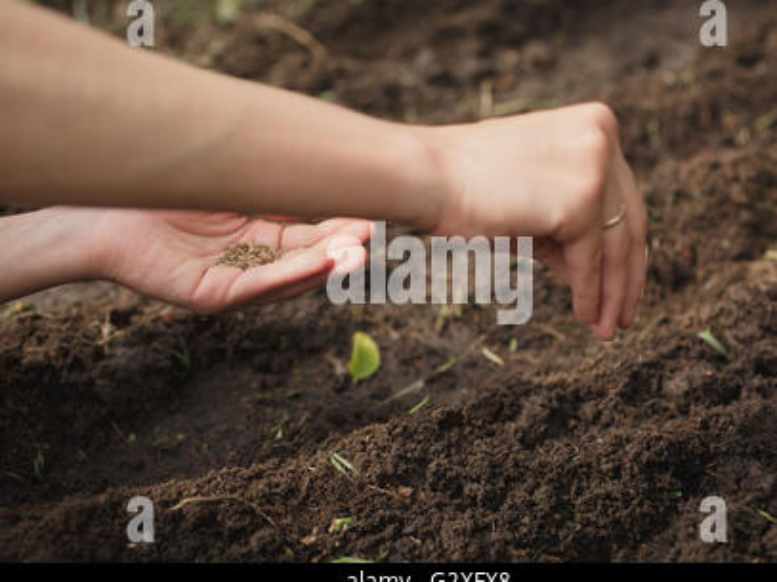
1. What's the z-distance of the twig in soil located at column 226, row 498 from the camera?
639 mm
2. Tell me the distance from the viewpoint to the surface at column 619, row 439.
667 mm
3. Quick one: depth of the surface at column 562, row 485?
650 mm
4. I'd like the distance from the camera to the surface at column 443, row 516.
637 mm
5. Distance, the twig in soil located at column 226, row 498 to the surface at column 619, row 439?
218 mm
6. The surface at column 216, row 165: less than 300 mm from camera? (yes/no)
No
